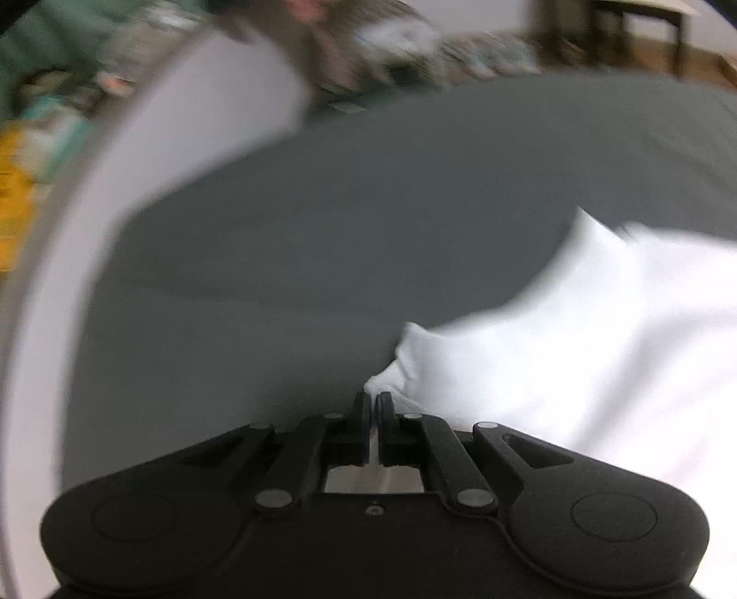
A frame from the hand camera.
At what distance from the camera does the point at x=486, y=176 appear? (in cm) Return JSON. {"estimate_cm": 21.9}
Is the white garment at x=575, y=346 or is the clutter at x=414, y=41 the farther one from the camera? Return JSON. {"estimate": "clutter"}
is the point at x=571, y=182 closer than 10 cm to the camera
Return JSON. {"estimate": false}
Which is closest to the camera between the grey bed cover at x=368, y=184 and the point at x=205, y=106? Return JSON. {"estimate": "grey bed cover at x=368, y=184"}
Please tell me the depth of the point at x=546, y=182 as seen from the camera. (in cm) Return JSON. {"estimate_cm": 20.0}
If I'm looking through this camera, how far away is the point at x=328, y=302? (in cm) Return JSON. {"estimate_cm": 22.9}
